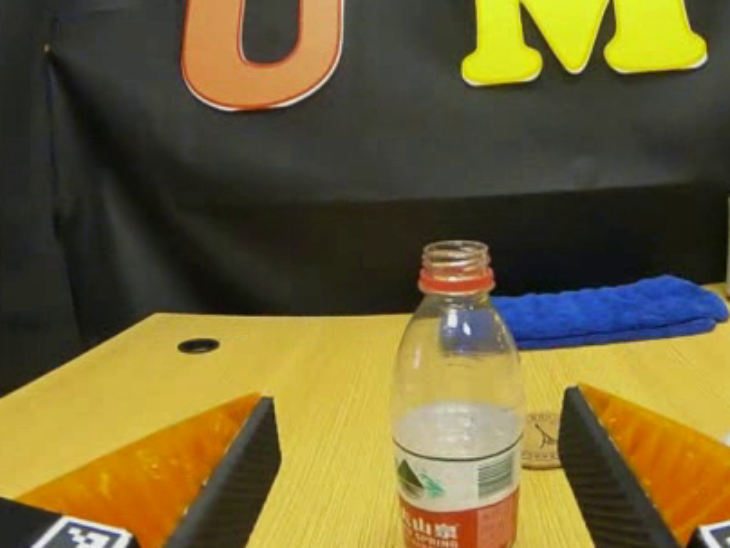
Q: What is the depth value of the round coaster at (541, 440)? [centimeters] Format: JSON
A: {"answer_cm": 39.0}
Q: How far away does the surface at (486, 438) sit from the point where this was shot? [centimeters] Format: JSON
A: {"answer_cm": 21.4}
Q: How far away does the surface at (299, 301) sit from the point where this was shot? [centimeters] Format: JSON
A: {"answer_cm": 80.0}
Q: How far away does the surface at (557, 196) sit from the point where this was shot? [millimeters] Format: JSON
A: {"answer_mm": 662}
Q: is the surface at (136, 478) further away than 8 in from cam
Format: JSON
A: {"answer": false}
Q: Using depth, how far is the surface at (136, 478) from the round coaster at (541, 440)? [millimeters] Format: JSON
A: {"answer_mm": 337}
